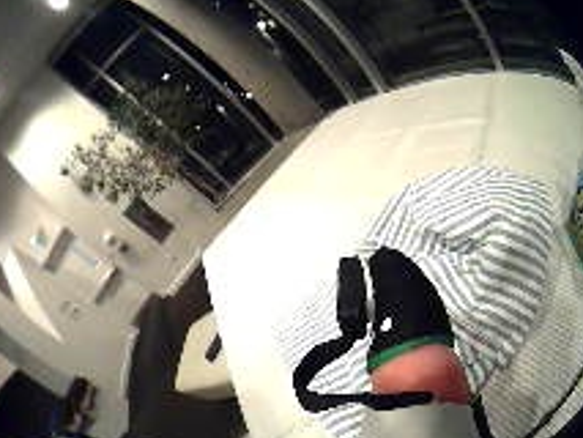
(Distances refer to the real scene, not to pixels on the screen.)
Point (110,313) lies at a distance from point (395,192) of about 3.95 metres.
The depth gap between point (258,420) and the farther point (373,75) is 1.74 metres.
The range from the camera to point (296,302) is 0.35 metres.
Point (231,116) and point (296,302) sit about 3.45 metres from each other.
